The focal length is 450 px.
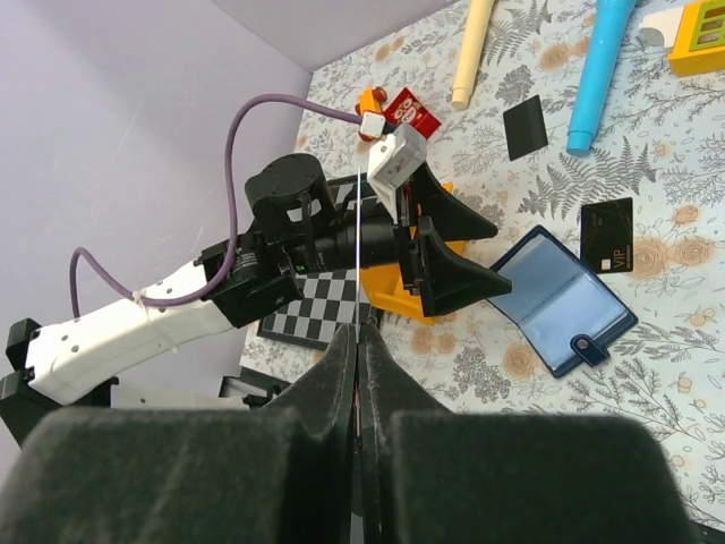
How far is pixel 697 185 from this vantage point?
1.444 feet

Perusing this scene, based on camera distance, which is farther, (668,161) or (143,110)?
(143,110)

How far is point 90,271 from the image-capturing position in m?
0.773

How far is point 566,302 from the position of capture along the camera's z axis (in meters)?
0.495

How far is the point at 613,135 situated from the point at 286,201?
0.398 m

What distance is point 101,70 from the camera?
2.547 ft

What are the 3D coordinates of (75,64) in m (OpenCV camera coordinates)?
(-0.492, -0.363, 0.750)

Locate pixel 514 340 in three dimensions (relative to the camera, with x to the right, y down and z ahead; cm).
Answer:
(18.2, 7.7, 53.1)

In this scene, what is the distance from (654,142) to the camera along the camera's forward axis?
0.479 meters

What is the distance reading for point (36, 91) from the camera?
715mm

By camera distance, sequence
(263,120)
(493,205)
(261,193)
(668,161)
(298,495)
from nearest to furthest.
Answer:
1. (298,495)
2. (261,193)
3. (668,161)
4. (493,205)
5. (263,120)

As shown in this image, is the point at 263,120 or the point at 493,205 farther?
the point at 263,120

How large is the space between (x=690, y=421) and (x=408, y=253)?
29.5 centimetres

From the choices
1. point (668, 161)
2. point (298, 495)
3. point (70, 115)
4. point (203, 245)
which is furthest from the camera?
point (203, 245)

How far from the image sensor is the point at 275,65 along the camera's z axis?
40.13 inches

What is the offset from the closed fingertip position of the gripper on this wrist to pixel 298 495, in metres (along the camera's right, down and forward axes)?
(-0.005, 0.001, -0.108)

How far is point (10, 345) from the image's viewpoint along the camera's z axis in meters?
0.418

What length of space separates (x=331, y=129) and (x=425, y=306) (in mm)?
642

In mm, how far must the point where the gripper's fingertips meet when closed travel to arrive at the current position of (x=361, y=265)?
277

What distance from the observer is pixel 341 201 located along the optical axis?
2.651ft

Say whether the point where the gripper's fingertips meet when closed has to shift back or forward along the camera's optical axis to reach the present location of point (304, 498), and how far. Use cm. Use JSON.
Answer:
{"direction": "back", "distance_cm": 10.5}

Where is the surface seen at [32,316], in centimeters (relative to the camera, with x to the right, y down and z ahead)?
(-54.0, 6.6, 71.7)

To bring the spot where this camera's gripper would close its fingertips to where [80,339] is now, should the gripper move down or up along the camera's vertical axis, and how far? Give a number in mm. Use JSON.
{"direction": "down", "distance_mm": 38}

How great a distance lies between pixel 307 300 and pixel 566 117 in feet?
1.630

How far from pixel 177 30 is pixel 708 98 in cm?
88.2

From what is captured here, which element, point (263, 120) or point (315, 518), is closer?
point (315, 518)

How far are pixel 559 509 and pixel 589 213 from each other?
54.6 centimetres
